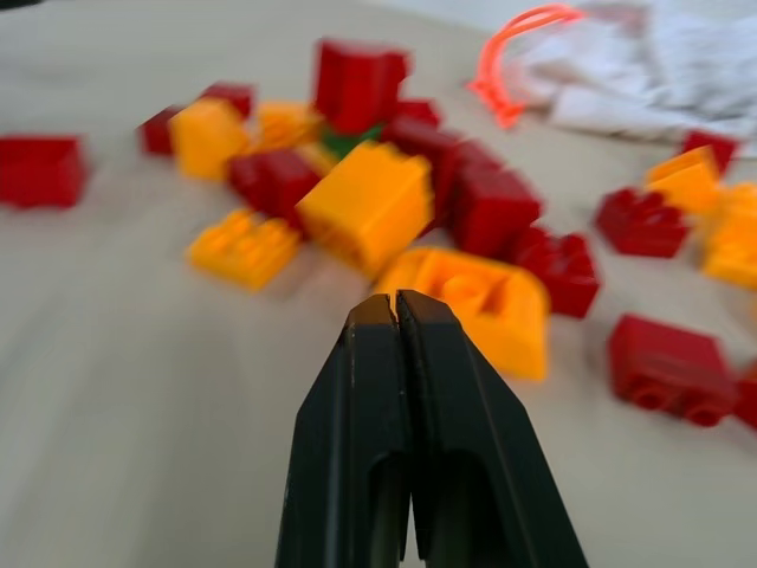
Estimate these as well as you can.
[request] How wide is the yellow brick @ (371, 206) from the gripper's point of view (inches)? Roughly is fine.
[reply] Close to 2in.
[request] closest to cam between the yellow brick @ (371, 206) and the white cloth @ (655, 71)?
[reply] That's the yellow brick.
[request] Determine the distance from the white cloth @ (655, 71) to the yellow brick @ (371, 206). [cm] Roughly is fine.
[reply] Roughly 34cm in a straight line.
